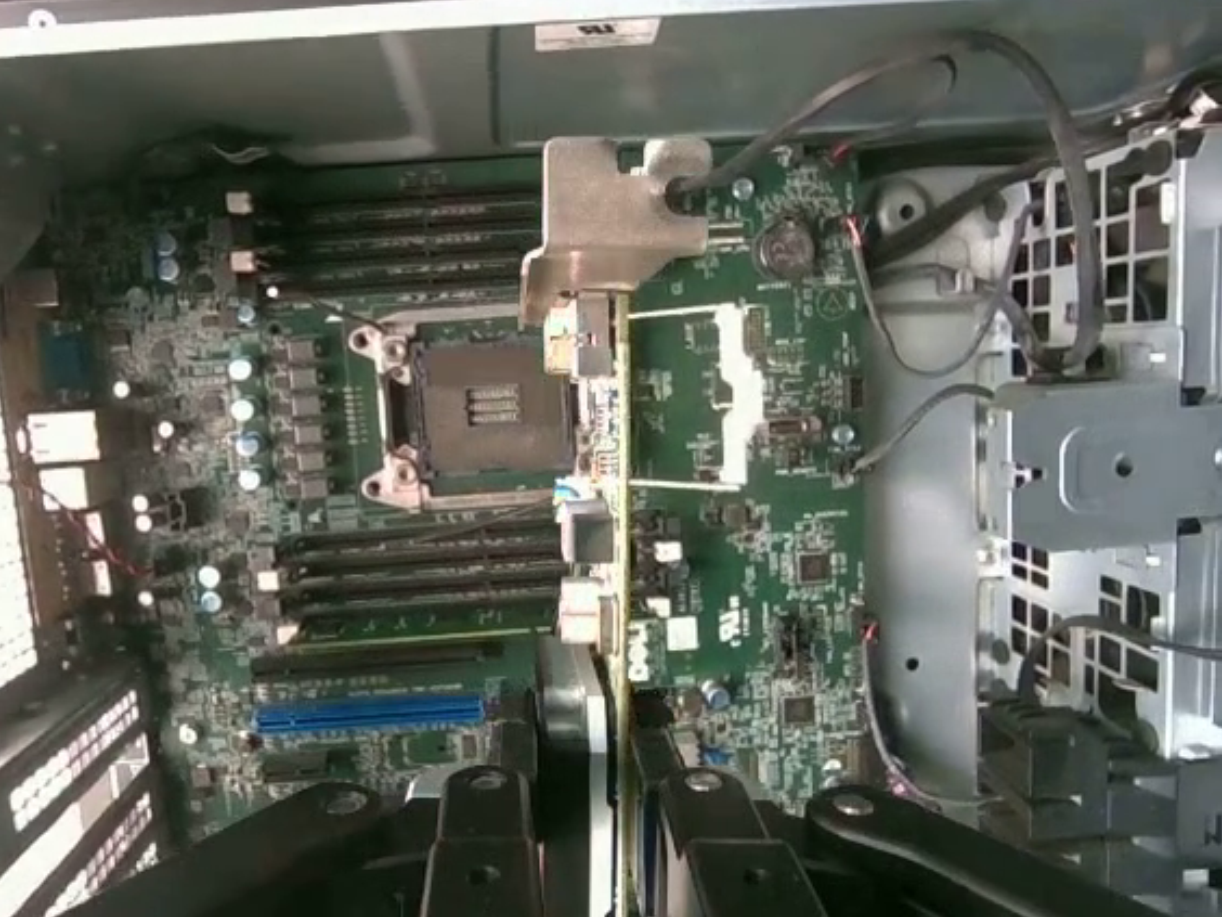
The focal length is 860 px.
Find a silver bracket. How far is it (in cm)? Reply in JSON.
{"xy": [1110, 462], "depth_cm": 25.3}
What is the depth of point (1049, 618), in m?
0.32
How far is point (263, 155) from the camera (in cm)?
30.0
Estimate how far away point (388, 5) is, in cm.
16.7
